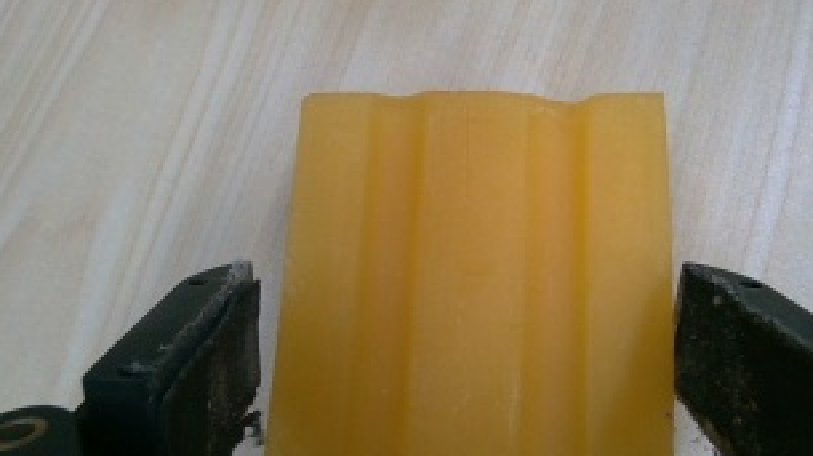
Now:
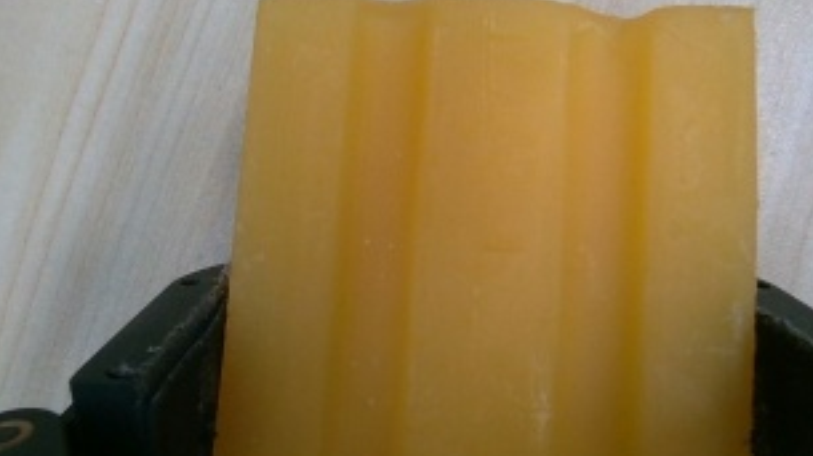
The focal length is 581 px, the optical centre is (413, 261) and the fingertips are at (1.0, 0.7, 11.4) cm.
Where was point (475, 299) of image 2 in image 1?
[460, 310]
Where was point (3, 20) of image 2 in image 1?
[110, 116]
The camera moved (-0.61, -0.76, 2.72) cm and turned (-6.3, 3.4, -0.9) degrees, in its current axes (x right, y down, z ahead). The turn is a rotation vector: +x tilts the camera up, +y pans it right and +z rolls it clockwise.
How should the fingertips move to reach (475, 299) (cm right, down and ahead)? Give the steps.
In image 1: (460, 310)
Lens distortion: small
Corrected for the turn = (460, 310) rotated by (6.3, -3.4, 0.9) degrees = (425, 246)
Shift in y = 246 − 299 = -53 px
Pixels from centre = 246 − 261 = -15 px
Depth = (focal length × move down − pixels from centre × move ahead) / shift = (581 × (-0.76) − (-15) × 2.72) / (-53) = (-441.56 − (-40.8)) / (-53) = -400.76 / (-53) = 7.6 cm
Right of the camera = (x − centre x) × depth / focal length = (475 − 413) × 7.6 / 581 = 0.8 cm
Down from the camera = (y − centre y) × depth / focal length = (299 − 261) × 7.6 / 581 = 0.5 cm
Offset = (right, down, depth) − fingertips = (0.8, 0.5, 7.6) − (1.0, 0.7, 11.4) = (-0.2, -0.2, -3.8) cm
Is that point where the fingertips would close? maybe
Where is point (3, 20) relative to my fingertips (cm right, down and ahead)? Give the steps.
In image 1: (110, 116)
Lens distortion: small
Corrected for the turn = (110, 116) rotated by (6.3, -3.4, 0.9) degrees = (56, 34)
Shift in x = 56 − 3 = 53 px
Pixels from centre = 56 − 413 = -357 px
Depth = (focal length × move right − pixels from centre × move ahead) / shift = (581 × (-0.61) − (-357) × 2.72) / 53 = (-354.41 − (-971.04)) / 53 = 616.63 / 53 = 11.6 cm
Right of the camera = (x − centre x) × depth / focal length = (3 − 413) × 11.6 / 581 = -8.2 cm
Down from the camera = (y − centre y) × depth / focal length = (20 − 261) × 11.6 / 581 = -4.8 cm
Offset = (right, down, depth) − fingertips = (-8.2, -4.8, 11.6) − (1.0, 0.7, 11.4) = (-9.2, -5.5, 0.2) cm
Is that point where the fingertips would close? no
